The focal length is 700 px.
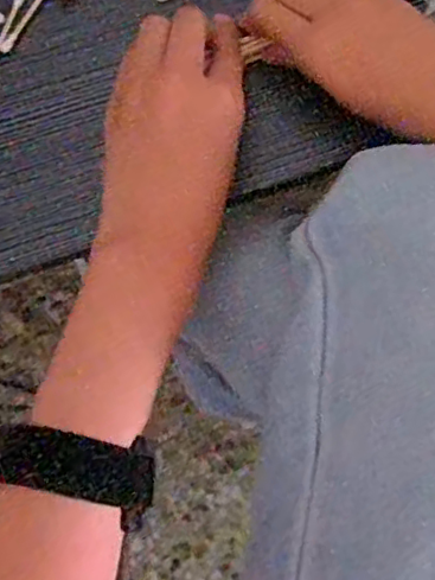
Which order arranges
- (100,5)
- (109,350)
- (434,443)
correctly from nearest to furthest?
(434,443), (109,350), (100,5)

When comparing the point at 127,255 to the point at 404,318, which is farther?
the point at 127,255

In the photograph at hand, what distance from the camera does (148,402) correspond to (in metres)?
0.313

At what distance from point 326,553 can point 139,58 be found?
235mm

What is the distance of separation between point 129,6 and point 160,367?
20.6cm

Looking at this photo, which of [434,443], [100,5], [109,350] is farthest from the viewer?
[100,5]

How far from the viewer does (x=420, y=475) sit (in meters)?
0.287

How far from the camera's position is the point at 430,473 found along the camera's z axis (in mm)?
284

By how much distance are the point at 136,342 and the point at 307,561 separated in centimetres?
11.9

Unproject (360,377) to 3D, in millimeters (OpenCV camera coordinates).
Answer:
(61, 36, 300)

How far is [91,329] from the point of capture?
0.311m

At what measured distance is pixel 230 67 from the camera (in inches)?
13.25

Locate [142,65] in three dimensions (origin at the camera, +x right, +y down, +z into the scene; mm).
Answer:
(-36, -105, 322)

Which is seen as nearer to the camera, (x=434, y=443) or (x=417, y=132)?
(x=434, y=443)

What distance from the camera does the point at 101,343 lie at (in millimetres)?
311

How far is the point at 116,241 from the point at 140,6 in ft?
0.503

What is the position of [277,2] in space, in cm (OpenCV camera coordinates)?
(2.9, -14.2, 32.9)

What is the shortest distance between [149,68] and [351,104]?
10.0 cm

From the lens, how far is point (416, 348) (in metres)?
0.283

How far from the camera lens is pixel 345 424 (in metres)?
0.305

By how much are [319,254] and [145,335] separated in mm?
83

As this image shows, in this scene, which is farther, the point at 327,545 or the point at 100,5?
the point at 100,5

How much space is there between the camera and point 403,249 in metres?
0.285
